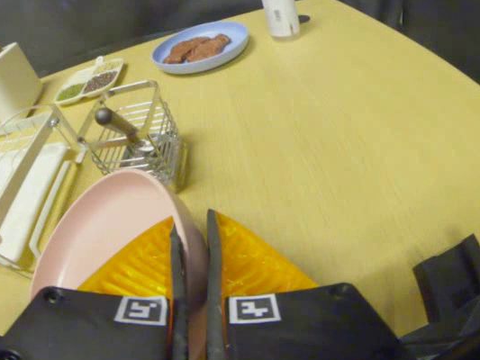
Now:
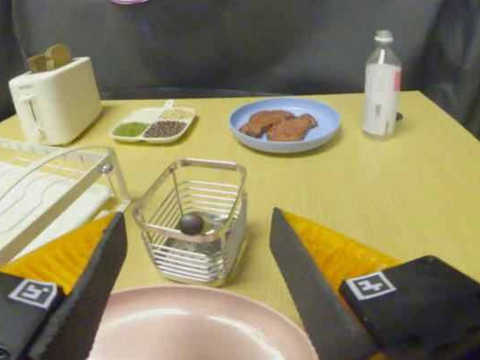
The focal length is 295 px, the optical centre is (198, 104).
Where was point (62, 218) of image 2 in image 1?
[30, 179]
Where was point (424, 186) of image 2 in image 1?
[341, 75]
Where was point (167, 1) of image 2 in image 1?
out of view
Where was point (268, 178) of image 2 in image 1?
[195, 95]
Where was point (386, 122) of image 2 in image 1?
[290, 24]
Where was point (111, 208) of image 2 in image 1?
[71, 158]
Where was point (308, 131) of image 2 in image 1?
[223, 48]
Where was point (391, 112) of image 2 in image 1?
[291, 14]
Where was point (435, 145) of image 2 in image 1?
[347, 40]
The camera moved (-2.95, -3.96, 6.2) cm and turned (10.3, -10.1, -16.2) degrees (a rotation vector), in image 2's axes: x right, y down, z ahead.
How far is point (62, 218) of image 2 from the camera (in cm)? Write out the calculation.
Same point in image 1: (30, 179)
Lens distortion: too large to triangulate
Depth ≈ 31.0 cm
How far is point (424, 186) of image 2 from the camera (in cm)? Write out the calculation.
Same point in image 1: (341, 75)
Lens distortion: too large to triangulate
Depth ≈ 30.2 cm
